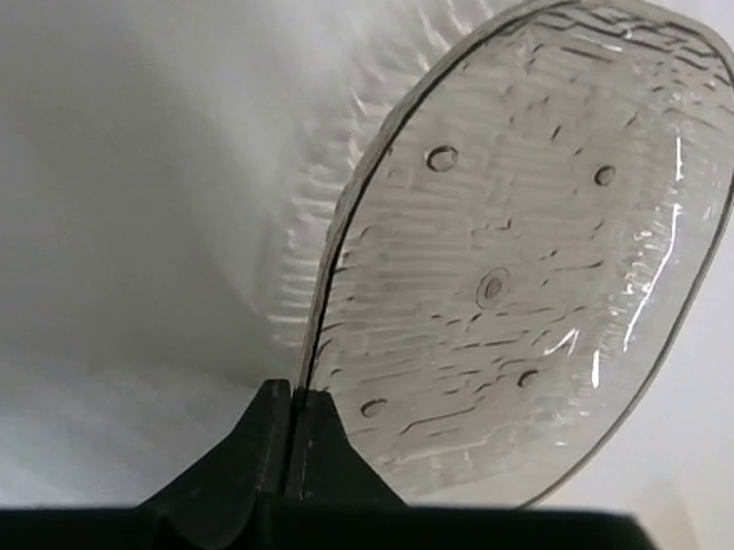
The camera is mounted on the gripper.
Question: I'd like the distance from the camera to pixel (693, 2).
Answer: 18.1 centimeters.

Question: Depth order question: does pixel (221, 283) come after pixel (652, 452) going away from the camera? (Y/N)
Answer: N.

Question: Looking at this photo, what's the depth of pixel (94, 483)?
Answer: 13.4 centimeters.

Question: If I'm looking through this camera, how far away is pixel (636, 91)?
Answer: 17.3 centimeters.

